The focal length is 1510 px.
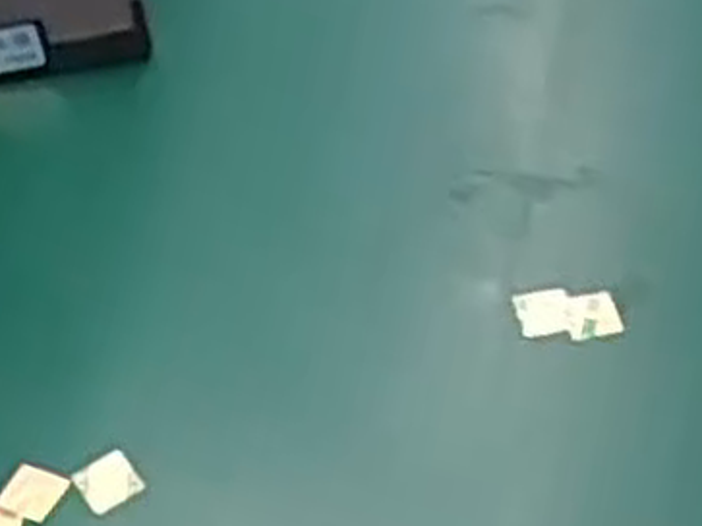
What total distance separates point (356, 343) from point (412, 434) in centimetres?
3.3

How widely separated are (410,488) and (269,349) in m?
0.06

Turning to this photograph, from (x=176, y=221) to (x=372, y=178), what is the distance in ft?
0.21

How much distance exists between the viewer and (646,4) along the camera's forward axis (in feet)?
1.71

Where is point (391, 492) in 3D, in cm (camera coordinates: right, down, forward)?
(1.1, 6.1, 40.1)

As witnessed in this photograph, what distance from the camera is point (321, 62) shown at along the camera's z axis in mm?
513

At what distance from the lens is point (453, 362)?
431 millimetres

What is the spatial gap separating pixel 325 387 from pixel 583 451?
0.07 m

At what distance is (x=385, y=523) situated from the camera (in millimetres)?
395

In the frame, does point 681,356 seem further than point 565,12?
No

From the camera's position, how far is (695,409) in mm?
416

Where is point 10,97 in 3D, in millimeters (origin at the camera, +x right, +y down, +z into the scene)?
(-115, -56, 513)

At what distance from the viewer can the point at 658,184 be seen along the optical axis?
46.8cm

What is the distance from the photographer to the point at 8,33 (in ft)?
1.64

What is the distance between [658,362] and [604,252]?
4.1cm

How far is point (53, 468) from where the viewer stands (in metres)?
0.41

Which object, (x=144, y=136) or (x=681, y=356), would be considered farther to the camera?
(x=144, y=136)

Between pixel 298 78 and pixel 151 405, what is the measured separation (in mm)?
138

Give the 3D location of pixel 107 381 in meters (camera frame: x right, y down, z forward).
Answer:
(-0.070, 0.034, 0.434)

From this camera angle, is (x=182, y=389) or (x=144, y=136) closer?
(x=182, y=389)

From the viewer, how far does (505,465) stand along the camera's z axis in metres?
0.41
